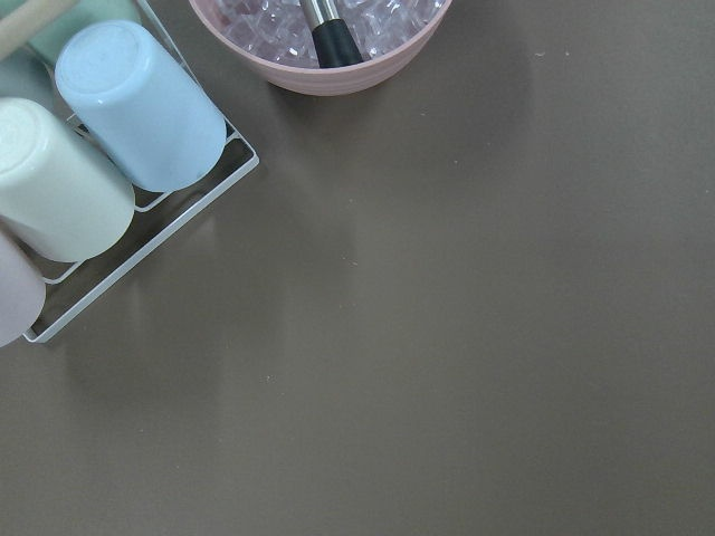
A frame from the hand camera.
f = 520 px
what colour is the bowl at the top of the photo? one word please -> pink
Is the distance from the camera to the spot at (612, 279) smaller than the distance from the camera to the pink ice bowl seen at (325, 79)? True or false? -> False
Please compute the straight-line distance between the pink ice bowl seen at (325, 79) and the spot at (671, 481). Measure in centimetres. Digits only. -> 38.3
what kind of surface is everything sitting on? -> a plain grey-brown tabletop
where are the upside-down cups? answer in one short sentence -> the cups are on a wire rack.
